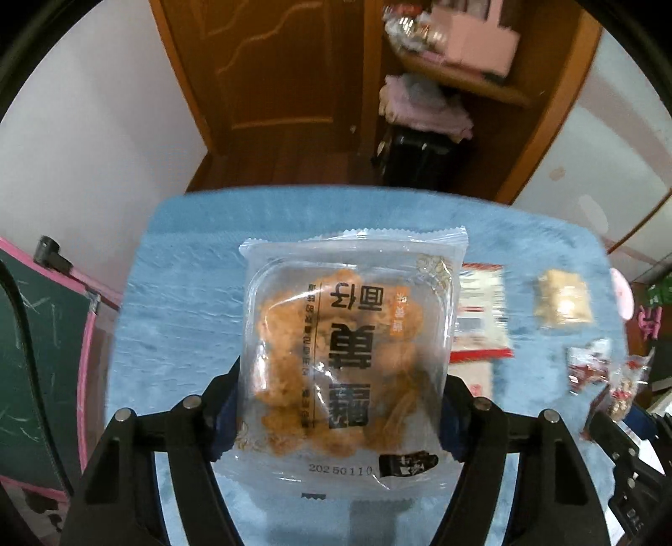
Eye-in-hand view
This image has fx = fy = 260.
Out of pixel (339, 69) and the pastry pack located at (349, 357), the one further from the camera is pixel (339, 69).
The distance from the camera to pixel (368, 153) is 117.6 centimetres.
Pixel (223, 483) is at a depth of 15.2 centimetres.
